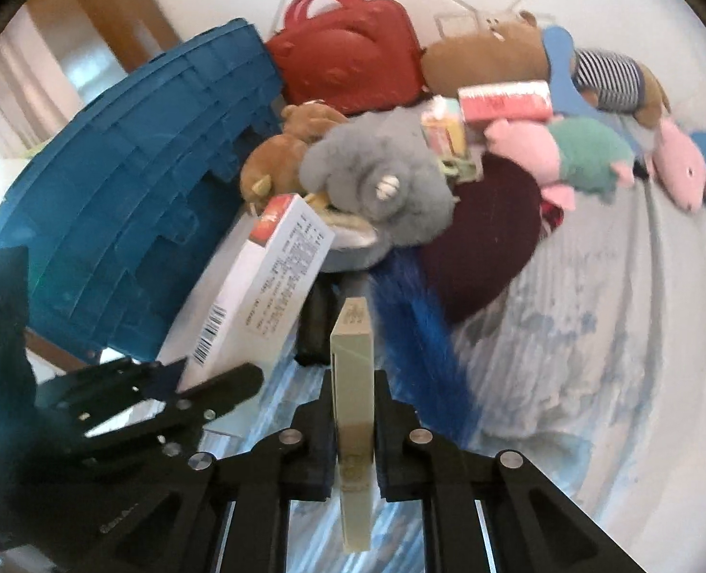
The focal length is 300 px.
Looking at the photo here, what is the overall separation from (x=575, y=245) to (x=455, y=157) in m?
0.162

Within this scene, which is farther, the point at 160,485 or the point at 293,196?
the point at 293,196

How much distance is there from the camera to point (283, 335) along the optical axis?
15.5 cm

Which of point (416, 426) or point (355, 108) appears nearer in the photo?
point (416, 426)

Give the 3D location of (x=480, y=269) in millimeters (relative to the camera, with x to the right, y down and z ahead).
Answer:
(96, -14, 208)

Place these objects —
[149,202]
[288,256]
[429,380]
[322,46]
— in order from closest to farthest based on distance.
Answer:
[288,256], [429,380], [149,202], [322,46]

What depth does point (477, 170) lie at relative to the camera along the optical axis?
29.7 cm

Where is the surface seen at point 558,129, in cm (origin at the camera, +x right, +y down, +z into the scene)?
(21.1, -16.6, 21.9)

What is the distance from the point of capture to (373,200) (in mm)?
217

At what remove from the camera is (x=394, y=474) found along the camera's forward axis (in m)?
0.065

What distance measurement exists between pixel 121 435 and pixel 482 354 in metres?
0.226

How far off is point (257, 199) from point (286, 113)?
16.5 cm

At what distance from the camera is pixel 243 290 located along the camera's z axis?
5.32 inches

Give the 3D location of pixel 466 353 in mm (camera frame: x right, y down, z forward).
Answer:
(87, 51, 211)

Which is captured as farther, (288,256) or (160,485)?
(288,256)

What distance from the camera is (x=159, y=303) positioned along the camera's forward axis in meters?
0.309

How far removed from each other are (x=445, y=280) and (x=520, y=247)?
6.6cm

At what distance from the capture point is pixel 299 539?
0.541 feet

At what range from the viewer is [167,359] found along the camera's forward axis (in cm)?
32.2

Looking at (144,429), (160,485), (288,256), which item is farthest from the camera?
(288,256)

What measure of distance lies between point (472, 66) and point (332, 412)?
0.512m

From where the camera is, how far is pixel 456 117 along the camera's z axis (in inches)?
10.77

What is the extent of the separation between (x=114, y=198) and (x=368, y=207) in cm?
26.6
